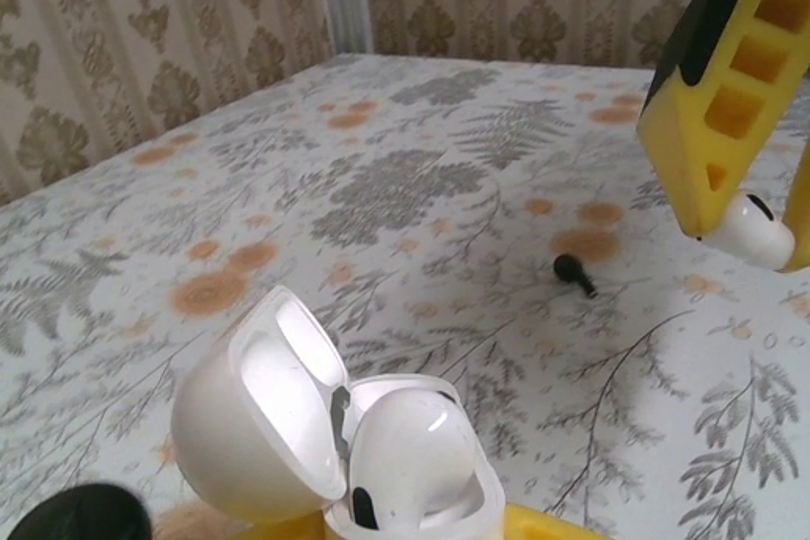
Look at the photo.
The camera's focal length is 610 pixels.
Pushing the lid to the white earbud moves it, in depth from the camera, farther
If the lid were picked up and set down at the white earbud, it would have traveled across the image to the right.
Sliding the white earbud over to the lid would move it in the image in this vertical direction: down.
